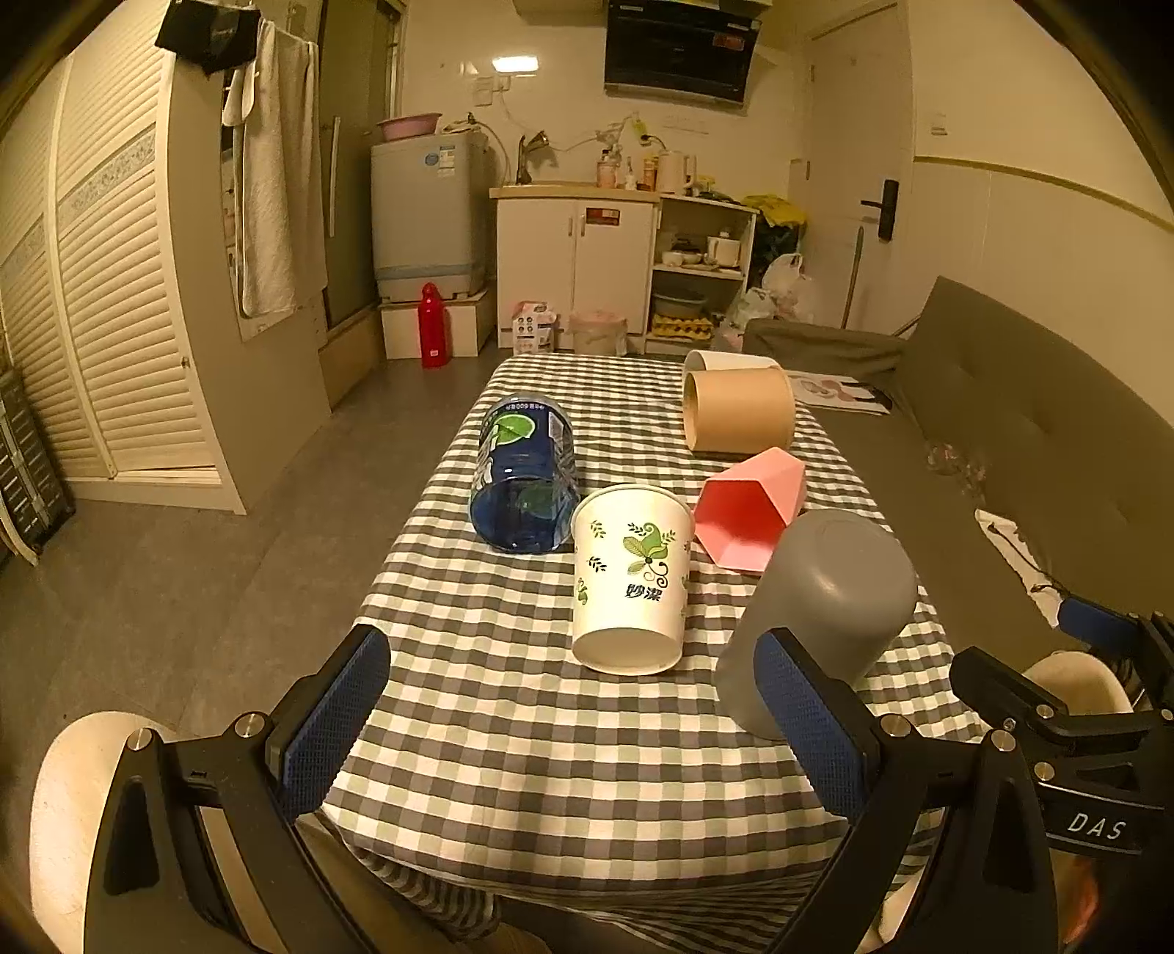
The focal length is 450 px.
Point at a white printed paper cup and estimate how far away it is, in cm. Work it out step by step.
Location: (633, 531)
Edge pixels: (632, 674), (633, 484)
Apparent span = √((633 − 632)² + (674 − 484)²) = 190 px
Real span ≈ 9.8 cm
Distance = focal length × real span ÷ apparent span = 450 × 9.8 ÷ 190 = 23.2 cm
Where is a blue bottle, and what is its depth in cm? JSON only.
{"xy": [523, 498], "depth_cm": 26.5}
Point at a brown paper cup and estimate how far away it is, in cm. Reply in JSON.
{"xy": [735, 412], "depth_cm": 35.5}
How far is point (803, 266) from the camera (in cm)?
182.0
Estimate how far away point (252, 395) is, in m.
1.04
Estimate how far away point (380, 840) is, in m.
0.14
